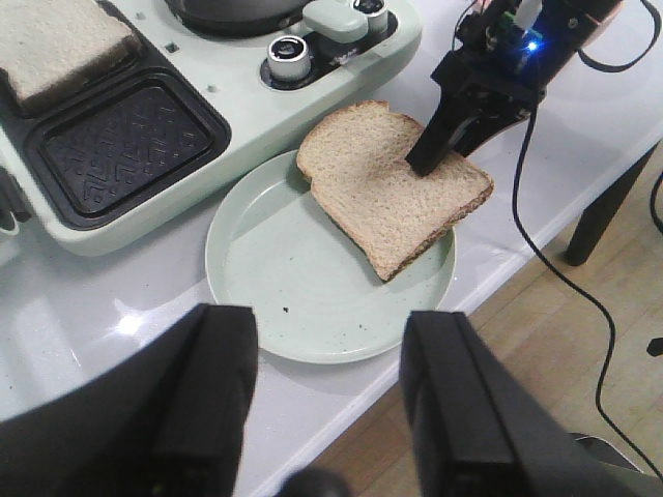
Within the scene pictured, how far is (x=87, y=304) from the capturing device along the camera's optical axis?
0.383 metres

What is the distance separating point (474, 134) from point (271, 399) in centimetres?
24.0

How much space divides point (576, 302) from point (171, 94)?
1.056m

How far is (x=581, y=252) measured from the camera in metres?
1.162

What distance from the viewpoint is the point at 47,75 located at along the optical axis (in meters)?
0.417

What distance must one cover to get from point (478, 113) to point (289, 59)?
0.152 m

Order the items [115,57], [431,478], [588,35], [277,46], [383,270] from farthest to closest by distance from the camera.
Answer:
1. [115,57]
2. [277,46]
3. [383,270]
4. [588,35]
5. [431,478]

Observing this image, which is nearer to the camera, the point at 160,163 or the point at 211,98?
the point at 160,163

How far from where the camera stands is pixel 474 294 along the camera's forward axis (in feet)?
1.228

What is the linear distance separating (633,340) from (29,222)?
1164 mm

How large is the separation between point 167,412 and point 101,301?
340 mm

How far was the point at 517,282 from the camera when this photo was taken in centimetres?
120.4

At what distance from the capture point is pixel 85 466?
0.200ft

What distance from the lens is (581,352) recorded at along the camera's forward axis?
1.107 m

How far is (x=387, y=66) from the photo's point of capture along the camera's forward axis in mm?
436

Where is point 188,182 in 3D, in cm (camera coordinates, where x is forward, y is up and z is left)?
(36.8, 3.1, 10.4)

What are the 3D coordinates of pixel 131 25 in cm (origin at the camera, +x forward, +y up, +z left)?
(46.5, 18.2, 18.3)

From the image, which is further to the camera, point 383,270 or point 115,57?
point 115,57

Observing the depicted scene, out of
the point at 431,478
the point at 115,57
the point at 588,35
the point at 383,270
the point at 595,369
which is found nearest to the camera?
the point at 431,478

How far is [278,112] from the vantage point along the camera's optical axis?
39.9cm

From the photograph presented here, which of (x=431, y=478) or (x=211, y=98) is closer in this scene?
(x=431, y=478)

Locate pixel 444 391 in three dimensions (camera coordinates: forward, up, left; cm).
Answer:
(8.6, -2.8, -1.9)

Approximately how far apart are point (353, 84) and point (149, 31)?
0.635ft
